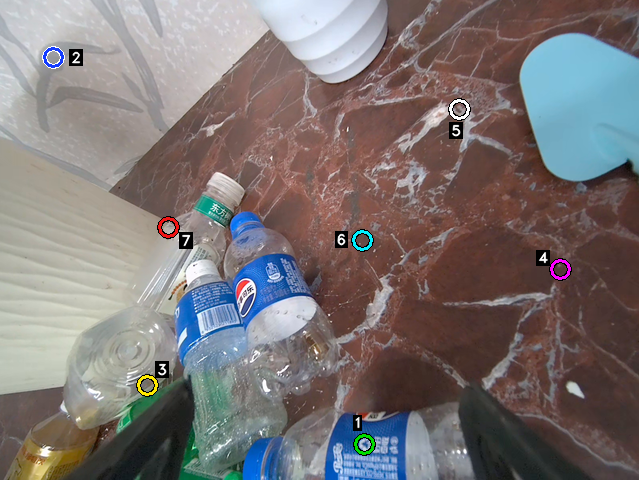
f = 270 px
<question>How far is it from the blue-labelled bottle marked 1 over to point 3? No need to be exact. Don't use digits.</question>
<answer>Seventeen centimetres.</answer>
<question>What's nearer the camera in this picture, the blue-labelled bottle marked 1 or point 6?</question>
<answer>The blue-labelled bottle marked 1.</answer>
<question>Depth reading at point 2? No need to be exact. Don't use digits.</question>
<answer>Forty-two centimetres.</answer>
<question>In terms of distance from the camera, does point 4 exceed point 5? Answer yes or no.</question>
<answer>No.</answer>
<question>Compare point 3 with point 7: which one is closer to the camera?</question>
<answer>Point 3.</answer>
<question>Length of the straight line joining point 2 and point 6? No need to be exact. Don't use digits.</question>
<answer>Fifty-five centimetres.</answer>
